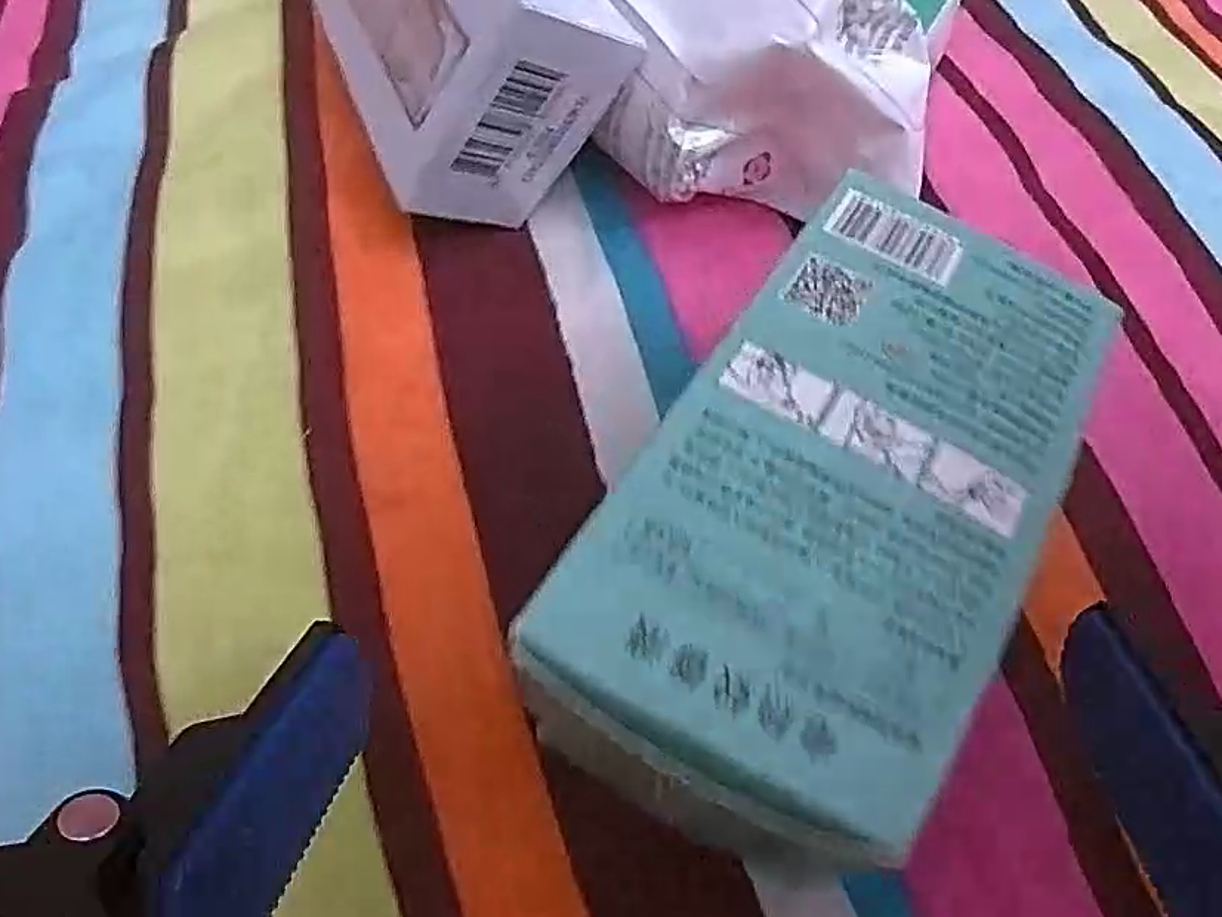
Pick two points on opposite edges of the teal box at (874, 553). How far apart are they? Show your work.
True size ≈ 4.5 cm
Edges: (650, 438), (1012, 624)
Size in the image = √((1012 − 650)² + (624 − 438)²) = 407 px
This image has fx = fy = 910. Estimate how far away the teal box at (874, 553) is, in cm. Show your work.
Distance from the camera = focal length × true size ÷ size in the image = 910 × 4.5 ÷ 407 = 10.1 cm
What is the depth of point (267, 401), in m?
0.145
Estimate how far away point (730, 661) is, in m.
0.087
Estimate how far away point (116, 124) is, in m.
0.178
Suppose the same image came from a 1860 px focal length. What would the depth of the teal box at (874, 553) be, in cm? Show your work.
Distance from the camera = focal length × true size ÷ size in the image = 1860 × 4.5 ÷ 407 = 20.6 cm
